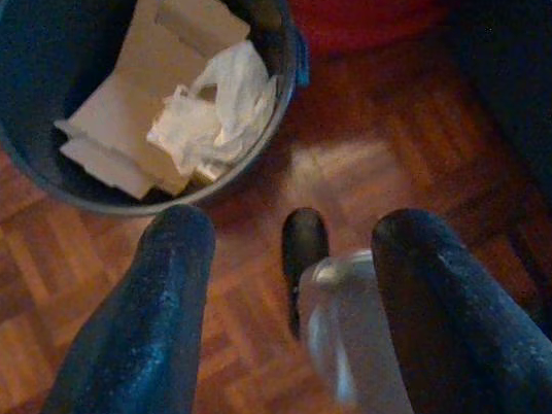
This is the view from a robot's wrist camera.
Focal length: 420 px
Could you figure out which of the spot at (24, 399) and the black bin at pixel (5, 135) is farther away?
spot at (24, 399)
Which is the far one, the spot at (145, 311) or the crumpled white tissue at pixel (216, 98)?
crumpled white tissue at pixel (216, 98)
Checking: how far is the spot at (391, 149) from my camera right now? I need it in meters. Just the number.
0.652
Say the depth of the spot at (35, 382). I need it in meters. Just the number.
0.631
